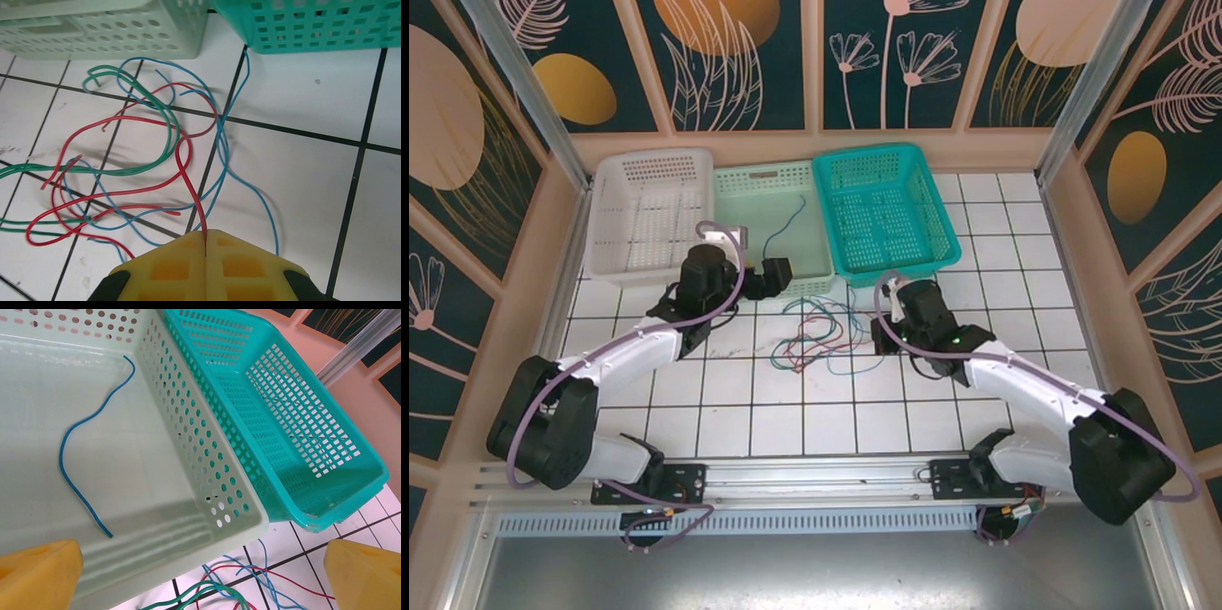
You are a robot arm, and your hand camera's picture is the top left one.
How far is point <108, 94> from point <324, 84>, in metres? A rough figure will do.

~0.20 metres

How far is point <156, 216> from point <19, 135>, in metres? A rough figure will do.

~0.20 metres

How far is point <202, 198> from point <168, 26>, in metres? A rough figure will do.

~0.13 metres

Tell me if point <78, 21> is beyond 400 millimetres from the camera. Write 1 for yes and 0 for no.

0

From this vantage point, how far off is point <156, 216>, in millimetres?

~200 millimetres

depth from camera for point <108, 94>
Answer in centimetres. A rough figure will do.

~25 centimetres

